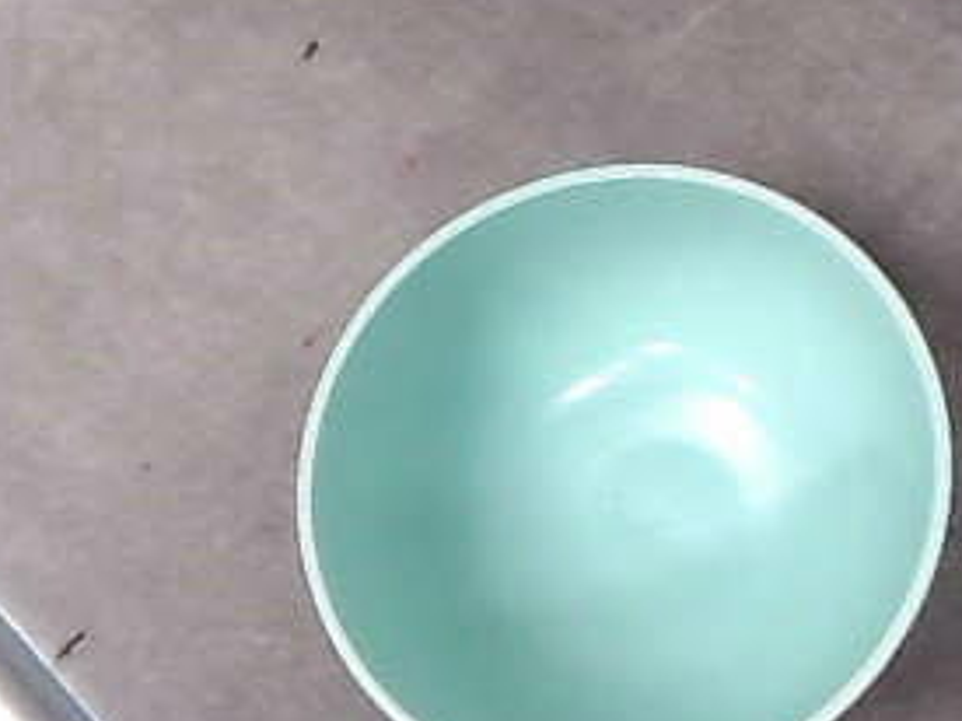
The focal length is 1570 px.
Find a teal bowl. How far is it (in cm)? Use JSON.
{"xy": [631, 449], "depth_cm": 33.9}
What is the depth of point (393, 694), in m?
0.29
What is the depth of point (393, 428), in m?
0.33
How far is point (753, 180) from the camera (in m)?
0.35
